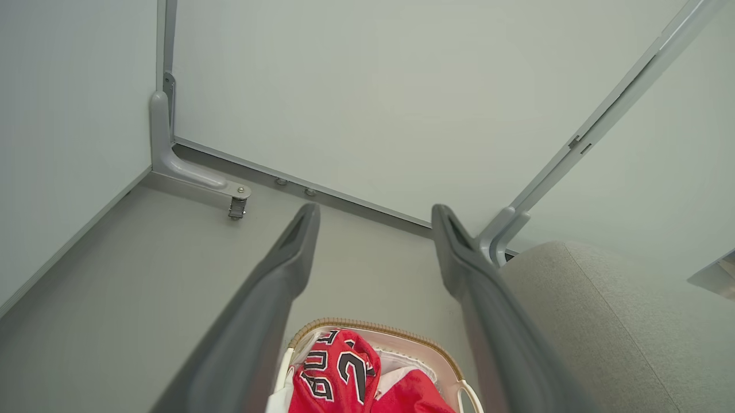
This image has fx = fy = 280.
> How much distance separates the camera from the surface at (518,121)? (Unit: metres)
About 0.734 m
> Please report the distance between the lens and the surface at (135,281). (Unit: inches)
About 21.1 in
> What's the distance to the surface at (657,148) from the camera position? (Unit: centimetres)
About 77.3 cm
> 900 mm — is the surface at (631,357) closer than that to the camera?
Yes
